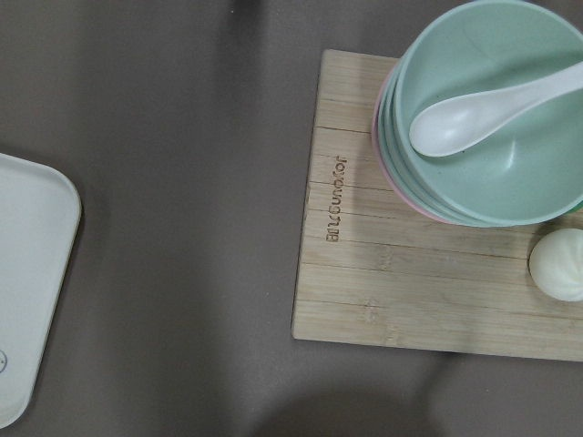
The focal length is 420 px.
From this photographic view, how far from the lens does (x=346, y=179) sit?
1.133 feet

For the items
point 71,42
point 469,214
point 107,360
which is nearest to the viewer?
point 469,214

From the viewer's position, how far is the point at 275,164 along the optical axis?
13.82 inches

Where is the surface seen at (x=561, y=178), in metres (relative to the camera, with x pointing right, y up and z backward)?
(0.163, 0.023, -0.254)

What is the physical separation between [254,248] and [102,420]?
0.198 metres

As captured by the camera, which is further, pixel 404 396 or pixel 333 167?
pixel 404 396

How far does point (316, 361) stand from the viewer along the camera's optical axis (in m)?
0.366

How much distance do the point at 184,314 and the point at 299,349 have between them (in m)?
0.103

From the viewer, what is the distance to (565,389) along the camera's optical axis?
14.88 inches

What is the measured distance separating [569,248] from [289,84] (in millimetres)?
260

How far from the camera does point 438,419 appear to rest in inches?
14.77

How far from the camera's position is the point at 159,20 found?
338 mm

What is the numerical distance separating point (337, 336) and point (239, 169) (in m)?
0.162

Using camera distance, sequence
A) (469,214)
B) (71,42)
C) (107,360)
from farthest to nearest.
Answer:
(107,360) > (71,42) > (469,214)

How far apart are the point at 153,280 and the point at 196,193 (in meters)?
0.082

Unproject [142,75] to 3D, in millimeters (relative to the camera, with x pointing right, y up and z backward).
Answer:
(-121, 115, -341)

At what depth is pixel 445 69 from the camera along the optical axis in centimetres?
27.1

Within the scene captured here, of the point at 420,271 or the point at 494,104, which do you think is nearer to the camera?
the point at 494,104

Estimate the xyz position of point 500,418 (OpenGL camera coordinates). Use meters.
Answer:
(0.187, -0.181, -0.378)

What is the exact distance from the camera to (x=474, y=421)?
14.84 inches

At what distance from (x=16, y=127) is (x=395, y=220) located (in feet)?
1.043

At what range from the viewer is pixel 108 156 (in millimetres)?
345

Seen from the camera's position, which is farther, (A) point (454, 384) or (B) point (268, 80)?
(A) point (454, 384)
